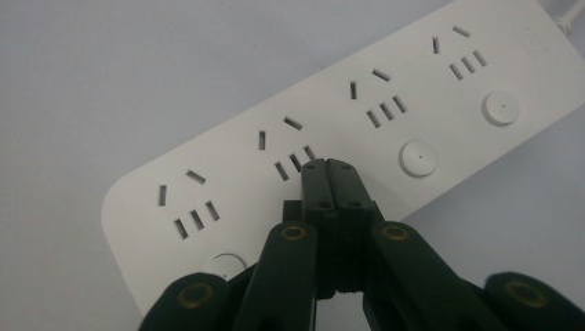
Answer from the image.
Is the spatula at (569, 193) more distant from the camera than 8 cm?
There isn't a spatula in this view.
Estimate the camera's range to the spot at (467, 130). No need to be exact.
Approximately 12 cm.
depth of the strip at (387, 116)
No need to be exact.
Approximately 12 cm.
